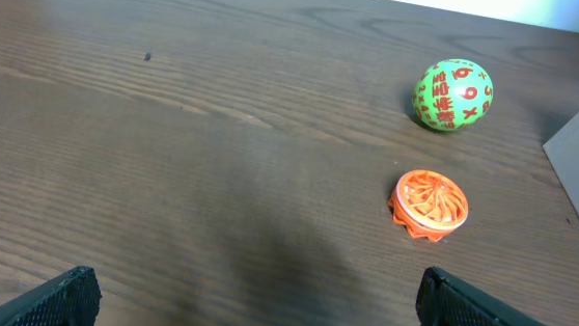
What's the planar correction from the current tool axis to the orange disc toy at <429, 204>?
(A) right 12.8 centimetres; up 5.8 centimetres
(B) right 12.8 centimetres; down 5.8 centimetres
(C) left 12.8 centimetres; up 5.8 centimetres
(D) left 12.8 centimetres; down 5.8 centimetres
B
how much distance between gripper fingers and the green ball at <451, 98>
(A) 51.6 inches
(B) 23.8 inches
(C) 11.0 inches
C
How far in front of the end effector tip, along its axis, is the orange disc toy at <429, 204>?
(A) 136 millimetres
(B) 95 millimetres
A
